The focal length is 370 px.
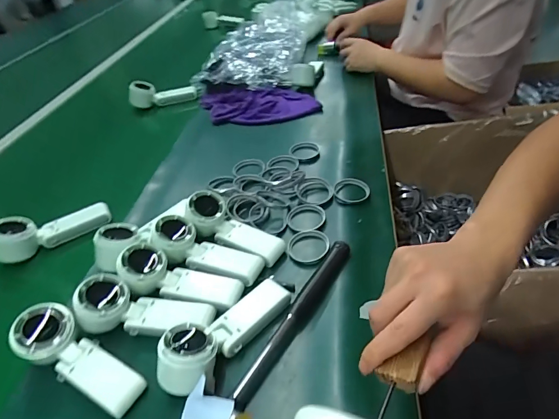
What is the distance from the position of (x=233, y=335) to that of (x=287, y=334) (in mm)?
61

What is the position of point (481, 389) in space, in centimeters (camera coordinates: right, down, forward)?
(24.5, 21.8, 43.1)

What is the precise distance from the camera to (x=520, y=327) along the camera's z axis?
1.683 feet

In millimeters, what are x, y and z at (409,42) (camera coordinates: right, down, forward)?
(310, -395, 855)

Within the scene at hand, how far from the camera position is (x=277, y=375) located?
411 mm

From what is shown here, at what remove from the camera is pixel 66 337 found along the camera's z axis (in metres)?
0.429

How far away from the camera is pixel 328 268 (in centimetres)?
47.7

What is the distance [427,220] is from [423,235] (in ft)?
0.138

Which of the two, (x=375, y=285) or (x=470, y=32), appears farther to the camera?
(x=470, y=32)

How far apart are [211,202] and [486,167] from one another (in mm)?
627

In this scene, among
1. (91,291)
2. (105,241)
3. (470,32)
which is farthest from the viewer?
(470,32)

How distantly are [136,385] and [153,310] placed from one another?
86 mm

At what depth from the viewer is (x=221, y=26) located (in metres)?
1.432

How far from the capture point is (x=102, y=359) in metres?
0.421

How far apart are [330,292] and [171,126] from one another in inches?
30.82

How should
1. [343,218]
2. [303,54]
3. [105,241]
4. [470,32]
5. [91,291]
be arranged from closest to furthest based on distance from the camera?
[91,291], [105,241], [343,218], [470,32], [303,54]

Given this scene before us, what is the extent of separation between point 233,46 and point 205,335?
91.6 cm

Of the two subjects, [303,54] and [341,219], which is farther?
[303,54]

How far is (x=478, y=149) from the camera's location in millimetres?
783

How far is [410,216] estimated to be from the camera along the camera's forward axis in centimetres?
91.2

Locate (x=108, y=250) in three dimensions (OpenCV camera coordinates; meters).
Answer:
(-0.228, 0.056, 0.510)

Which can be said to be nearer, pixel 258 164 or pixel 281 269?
pixel 281 269

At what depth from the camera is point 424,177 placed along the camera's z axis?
88.8 cm
